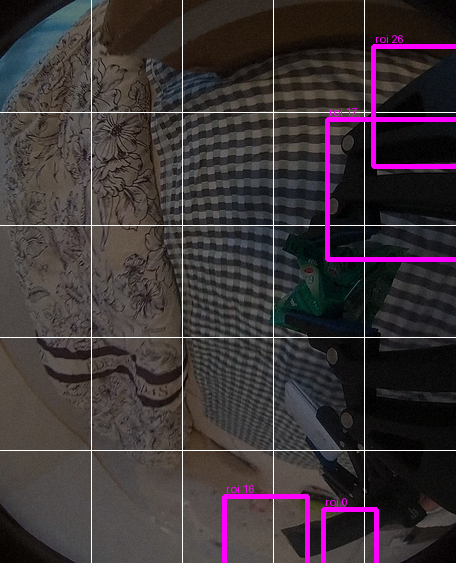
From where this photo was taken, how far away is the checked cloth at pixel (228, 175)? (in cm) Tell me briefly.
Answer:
Around 22.4 centimetres.
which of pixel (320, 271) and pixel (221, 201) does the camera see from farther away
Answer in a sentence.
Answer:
Pixel (221, 201) is further away.
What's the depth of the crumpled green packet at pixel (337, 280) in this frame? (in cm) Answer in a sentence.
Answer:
It's roughly 10.0 centimetres from the lens.
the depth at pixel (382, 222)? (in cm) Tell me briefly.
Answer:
Approximately 15.6 centimetres.
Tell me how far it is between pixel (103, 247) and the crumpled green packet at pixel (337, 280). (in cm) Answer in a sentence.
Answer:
They're about 34.0 centimetres apart.
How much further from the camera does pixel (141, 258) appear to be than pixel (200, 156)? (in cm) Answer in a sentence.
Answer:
That's about 8.1 centimetres.
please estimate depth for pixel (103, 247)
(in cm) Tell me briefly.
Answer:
Approximately 30.4 centimetres.
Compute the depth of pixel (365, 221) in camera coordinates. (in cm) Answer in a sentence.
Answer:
The depth is 6.4 centimetres.
